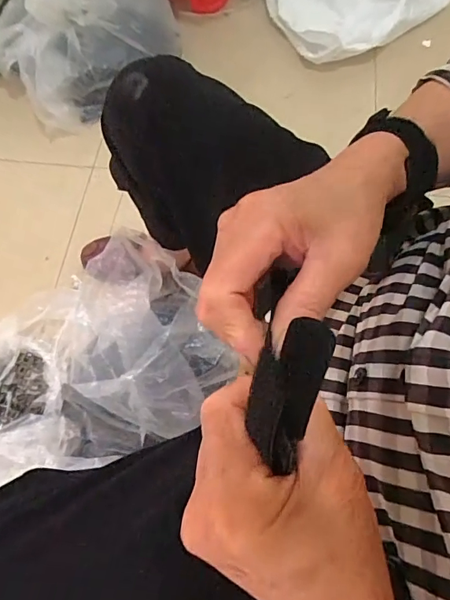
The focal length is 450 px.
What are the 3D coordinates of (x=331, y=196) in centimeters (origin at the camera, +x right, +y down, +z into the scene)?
(5.2, -5.0, 21.1)

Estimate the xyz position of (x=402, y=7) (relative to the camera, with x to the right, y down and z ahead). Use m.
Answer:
(0.436, -0.715, 1.034)

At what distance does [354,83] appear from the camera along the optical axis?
3.418 ft

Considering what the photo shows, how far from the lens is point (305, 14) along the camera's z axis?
1.049 meters

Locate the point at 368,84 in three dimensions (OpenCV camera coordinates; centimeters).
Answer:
(34.9, -52.3, 103.9)

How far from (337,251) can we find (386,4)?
3.799 feet

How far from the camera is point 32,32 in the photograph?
985 millimetres

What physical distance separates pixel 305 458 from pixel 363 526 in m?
0.032

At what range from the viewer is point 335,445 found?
0.185 metres

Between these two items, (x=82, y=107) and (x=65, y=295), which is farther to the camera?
(x=82, y=107)

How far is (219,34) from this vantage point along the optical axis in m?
1.090

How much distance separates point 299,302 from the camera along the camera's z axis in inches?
8.15

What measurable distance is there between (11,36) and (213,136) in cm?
81.3

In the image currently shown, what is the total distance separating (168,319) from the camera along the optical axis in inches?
29.07

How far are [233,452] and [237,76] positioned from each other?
3.459ft

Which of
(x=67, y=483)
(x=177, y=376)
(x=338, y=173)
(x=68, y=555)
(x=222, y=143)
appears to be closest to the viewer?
(x=338, y=173)

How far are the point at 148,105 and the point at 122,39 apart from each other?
0.694m

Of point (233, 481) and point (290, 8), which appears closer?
point (233, 481)

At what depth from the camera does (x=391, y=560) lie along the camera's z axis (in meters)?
0.253

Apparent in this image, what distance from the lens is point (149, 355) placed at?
53.8 cm

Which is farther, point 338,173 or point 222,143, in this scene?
point 222,143

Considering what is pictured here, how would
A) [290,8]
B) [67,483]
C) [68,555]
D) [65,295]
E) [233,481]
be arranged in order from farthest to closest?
1. [290,8]
2. [65,295]
3. [67,483]
4. [68,555]
5. [233,481]

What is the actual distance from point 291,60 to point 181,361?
83.3cm
